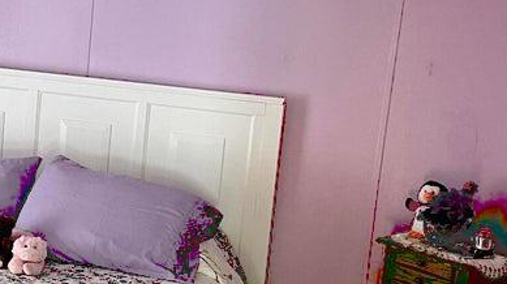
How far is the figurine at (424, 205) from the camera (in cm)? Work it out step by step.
Endpoints: (438, 181), (410, 234)
Physical size ≈ 22.4 cm
Apparent size = sqrt((438 - 410)^2 + (234 - 181)^2) = 60 px
Focal length ≈ 1000 px
Depth = focal length * physical size / apparent size = 1000 * 22.4 / 60 = 373.3 cm
